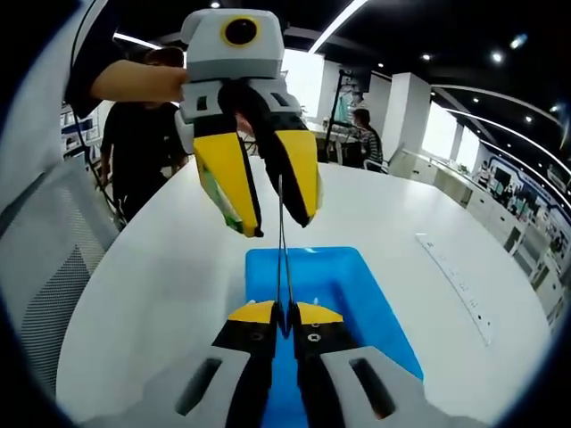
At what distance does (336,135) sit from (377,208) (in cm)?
176.8

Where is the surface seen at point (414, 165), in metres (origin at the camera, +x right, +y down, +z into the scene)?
(2.056, -0.845, 2.447)

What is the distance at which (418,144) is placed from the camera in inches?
126.46

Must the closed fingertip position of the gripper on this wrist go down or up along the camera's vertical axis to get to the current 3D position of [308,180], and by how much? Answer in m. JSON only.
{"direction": "up", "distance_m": 0.079}

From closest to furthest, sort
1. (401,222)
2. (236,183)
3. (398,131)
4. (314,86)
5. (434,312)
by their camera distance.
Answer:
(236,183) < (434,312) < (401,222) < (398,131) < (314,86)

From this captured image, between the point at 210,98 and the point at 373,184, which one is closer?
the point at 210,98

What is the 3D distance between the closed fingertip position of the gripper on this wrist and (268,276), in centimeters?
7.3

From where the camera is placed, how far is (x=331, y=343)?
0.064m

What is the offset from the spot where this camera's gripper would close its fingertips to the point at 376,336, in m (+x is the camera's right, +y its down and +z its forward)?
(0.080, 0.049, 0.009)

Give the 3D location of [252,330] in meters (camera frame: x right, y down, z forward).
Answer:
(-0.016, 0.051, 0.073)

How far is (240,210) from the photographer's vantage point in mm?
72

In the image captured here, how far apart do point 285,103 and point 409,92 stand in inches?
170.00

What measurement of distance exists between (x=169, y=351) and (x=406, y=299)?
28.5 cm

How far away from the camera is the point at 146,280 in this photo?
17.4 cm

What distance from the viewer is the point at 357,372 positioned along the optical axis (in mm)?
47

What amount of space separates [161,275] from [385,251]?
341 millimetres

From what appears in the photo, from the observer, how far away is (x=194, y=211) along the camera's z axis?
31.3 cm

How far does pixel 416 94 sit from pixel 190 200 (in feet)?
14.704

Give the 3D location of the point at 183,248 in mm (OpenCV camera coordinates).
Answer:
(-145, 43, 233)

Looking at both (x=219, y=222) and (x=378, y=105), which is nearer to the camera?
(x=219, y=222)

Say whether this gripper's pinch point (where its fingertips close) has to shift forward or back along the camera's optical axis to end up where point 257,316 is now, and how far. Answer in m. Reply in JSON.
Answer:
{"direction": "back", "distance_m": 0.039}

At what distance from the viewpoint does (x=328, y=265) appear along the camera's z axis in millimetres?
206

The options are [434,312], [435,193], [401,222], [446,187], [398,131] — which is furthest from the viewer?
[398,131]

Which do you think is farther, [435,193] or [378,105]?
[378,105]

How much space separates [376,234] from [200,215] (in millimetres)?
324

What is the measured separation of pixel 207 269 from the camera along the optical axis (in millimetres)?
211

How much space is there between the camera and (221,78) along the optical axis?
0.110m
